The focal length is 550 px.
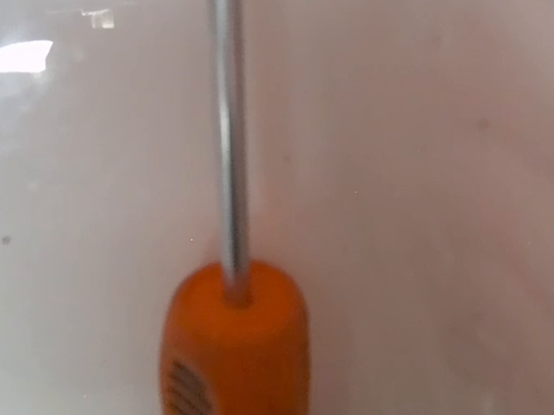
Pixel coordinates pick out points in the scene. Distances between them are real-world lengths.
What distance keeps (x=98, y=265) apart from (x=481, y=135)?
53 millimetres

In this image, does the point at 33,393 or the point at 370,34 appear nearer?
the point at 370,34

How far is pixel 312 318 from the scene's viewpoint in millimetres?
84

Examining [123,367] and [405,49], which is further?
[123,367]

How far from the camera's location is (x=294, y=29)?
0.204 ft

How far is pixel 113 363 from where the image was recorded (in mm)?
86

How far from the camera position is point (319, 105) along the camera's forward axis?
2.60 inches

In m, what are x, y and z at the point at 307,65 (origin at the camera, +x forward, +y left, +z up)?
(0.064, -0.003, 0.015)

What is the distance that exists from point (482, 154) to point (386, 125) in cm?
1.3

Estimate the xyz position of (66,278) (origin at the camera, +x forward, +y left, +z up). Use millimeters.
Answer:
(78, 30, -9)

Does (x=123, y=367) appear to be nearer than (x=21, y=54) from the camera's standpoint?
No

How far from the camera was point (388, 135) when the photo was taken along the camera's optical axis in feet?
0.23

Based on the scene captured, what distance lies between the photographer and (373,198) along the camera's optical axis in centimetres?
7.4

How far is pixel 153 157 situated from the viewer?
2.77 inches

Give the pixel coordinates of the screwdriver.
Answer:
(235, 372)

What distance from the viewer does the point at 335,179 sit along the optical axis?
72mm

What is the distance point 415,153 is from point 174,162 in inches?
1.21
